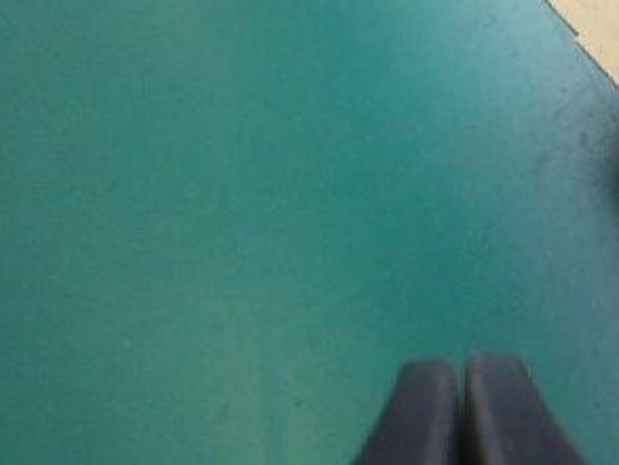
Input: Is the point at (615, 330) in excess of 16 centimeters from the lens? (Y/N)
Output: Y.
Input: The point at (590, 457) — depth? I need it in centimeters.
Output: 32.6 centimeters.
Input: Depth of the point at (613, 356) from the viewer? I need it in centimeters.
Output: 33.9 centimeters.
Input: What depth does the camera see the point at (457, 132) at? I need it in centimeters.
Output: 41.7 centimeters.
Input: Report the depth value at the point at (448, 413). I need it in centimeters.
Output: 10.1 centimeters.
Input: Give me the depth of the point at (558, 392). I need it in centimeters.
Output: 34.2 centimeters.
